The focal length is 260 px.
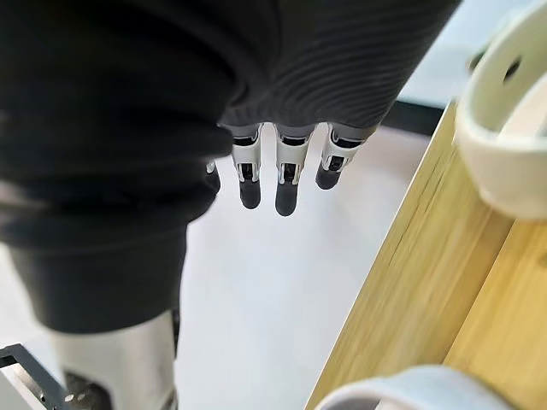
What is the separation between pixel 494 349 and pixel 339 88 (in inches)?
4.88

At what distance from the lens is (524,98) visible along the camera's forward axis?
0.123 metres

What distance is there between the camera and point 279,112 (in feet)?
0.237

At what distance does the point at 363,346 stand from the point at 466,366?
0.398ft

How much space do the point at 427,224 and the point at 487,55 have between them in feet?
0.456

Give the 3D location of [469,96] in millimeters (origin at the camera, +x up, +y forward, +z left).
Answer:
(54, 113, -90)

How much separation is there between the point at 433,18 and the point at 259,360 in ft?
1.143

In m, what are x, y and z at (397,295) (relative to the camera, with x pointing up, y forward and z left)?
(-0.069, 0.221, -0.113)

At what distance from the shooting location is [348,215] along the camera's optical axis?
0.289 metres

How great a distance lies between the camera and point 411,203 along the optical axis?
0.225 meters

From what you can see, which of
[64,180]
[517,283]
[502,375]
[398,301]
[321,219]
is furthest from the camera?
[321,219]

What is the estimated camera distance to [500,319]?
0.114m

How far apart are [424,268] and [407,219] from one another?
0.142ft

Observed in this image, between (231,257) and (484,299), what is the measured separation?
0.262 metres

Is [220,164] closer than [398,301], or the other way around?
[398,301]

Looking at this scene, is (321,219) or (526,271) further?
(321,219)

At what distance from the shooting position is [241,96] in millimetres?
59

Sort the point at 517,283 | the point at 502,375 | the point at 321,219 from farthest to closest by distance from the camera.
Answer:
the point at 321,219
the point at 517,283
the point at 502,375

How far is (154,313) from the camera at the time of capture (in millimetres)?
57

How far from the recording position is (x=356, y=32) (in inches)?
1.85

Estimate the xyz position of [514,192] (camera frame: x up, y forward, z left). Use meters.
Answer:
(0.011, 0.121, -0.118)

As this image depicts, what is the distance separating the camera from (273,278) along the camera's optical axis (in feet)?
1.051

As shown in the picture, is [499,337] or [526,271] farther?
[526,271]
